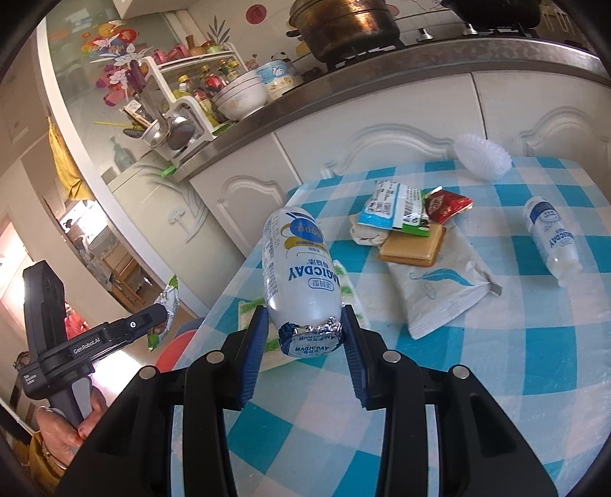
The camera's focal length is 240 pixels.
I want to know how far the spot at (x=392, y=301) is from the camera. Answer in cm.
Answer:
20.7 centimeters
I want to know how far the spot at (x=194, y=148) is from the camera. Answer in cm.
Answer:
56.8 centimeters
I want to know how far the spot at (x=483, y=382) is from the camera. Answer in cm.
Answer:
11.3 centimeters
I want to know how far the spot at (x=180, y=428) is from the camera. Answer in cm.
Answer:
14.9 centimeters
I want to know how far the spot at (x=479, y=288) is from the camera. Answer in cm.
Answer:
15.4 centimeters
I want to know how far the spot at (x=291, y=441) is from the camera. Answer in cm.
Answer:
14.4 centimeters
